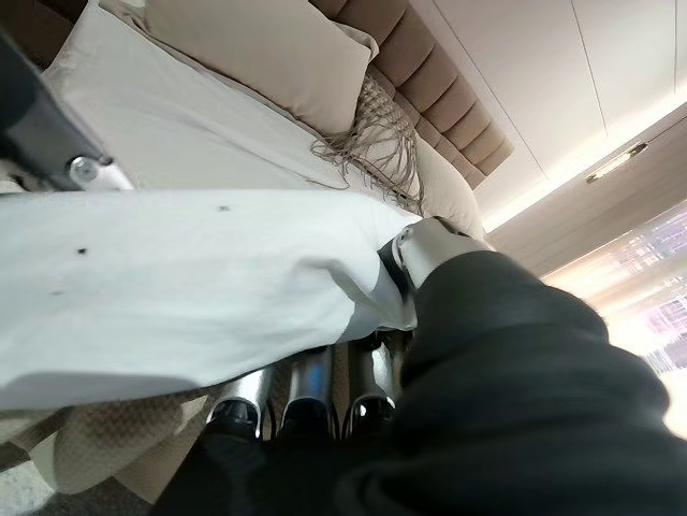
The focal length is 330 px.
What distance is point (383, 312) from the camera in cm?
10.3

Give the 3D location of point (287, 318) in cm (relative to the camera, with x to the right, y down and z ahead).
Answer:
(-1.5, 1.5, 9.0)

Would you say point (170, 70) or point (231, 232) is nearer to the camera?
point (231, 232)

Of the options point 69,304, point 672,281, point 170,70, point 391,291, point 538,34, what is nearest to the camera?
point 69,304

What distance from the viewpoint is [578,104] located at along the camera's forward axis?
188.5cm

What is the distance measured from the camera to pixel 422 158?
1.29 metres

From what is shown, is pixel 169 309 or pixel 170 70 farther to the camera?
pixel 170 70

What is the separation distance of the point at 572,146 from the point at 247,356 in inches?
107.75

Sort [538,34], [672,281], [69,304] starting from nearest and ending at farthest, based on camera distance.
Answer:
1. [69,304]
2. [538,34]
3. [672,281]

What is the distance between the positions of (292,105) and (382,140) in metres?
0.32

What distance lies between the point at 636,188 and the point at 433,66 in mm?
1830

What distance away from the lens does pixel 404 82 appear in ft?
4.28

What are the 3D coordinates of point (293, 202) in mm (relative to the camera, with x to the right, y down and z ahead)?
(-14, -17, 93)

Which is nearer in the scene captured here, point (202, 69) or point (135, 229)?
point (135, 229)

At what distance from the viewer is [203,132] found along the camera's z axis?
23.97 inches

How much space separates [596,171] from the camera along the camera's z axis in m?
2.20

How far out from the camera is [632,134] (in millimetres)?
2126

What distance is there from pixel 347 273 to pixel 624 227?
2.90m

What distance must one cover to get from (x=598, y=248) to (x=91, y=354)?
2.98m

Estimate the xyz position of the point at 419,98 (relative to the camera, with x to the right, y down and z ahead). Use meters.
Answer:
(0.319, -0.687, 1.380)

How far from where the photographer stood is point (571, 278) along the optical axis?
2510mm

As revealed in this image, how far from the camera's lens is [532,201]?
2654 mm
